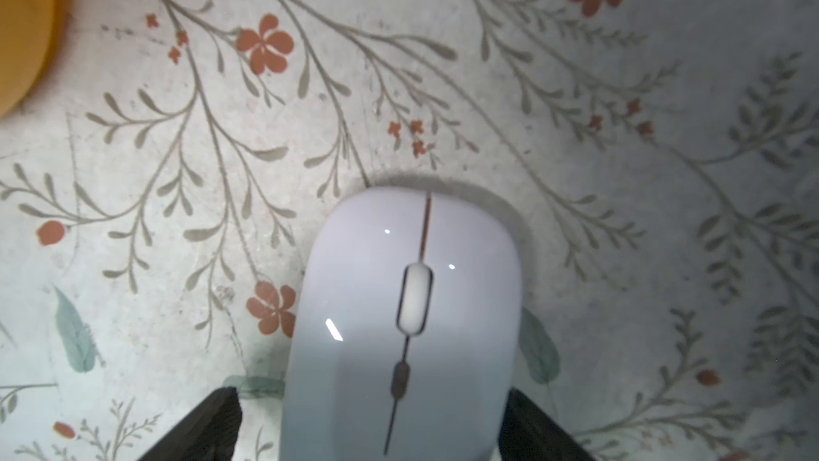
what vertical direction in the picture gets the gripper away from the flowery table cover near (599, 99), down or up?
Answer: Down
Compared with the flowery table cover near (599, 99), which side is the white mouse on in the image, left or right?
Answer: Left
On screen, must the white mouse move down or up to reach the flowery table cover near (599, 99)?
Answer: Up
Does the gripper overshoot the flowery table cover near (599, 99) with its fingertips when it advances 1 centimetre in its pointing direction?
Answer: No
